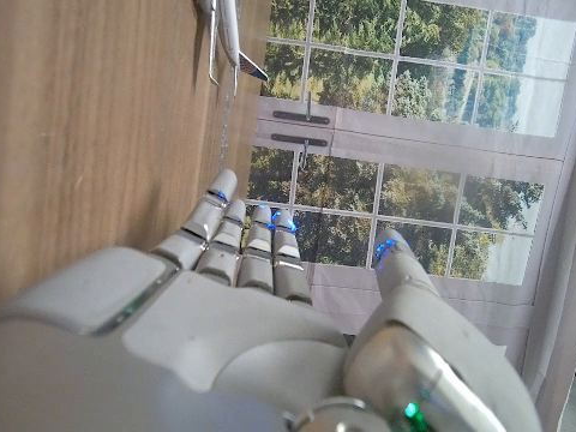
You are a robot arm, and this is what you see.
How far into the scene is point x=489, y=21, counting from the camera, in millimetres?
585 millimetres.
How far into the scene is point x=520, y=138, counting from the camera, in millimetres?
602 millimetres.
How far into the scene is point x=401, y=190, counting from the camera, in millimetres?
614 millimetres.
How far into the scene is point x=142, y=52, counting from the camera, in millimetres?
154 millimetres.
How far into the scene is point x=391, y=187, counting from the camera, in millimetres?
614 millimetres.
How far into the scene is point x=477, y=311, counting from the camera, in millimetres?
638 millimetres.
